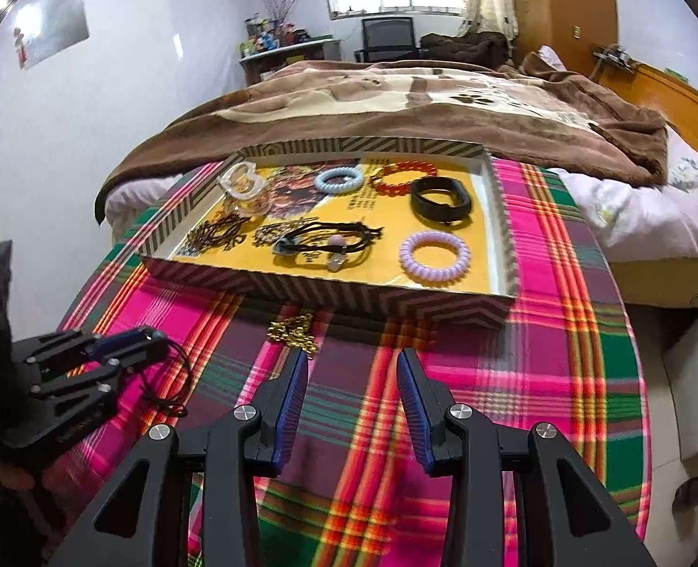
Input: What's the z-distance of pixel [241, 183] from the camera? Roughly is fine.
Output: 29 centimetres
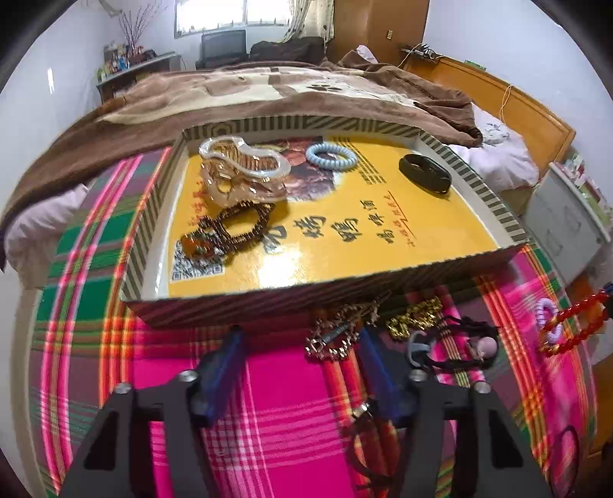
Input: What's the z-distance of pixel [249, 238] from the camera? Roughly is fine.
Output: 16 centimetres
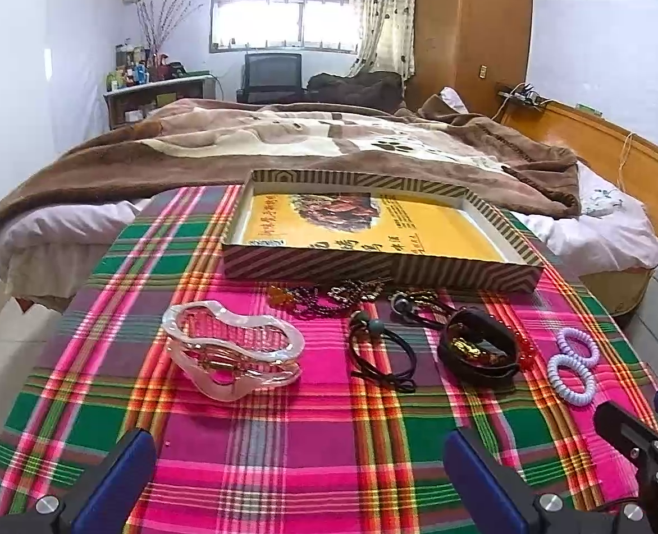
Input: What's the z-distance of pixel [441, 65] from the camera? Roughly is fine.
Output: 193 centimetres
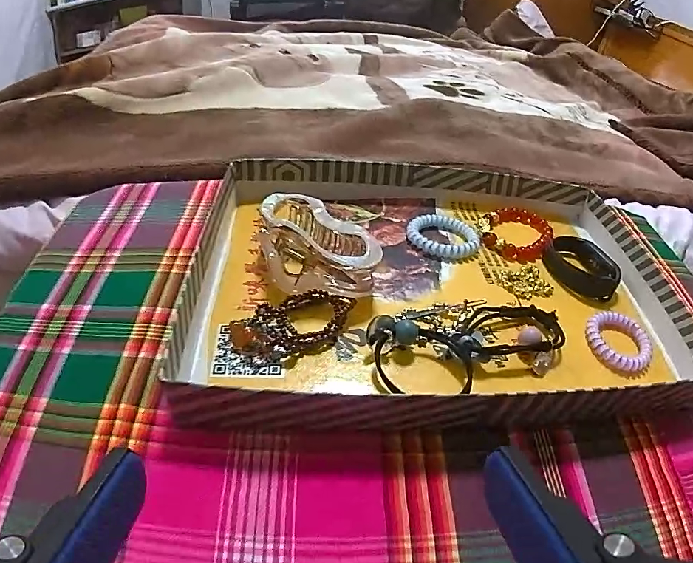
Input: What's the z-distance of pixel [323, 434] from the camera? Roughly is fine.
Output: 21 centimetres
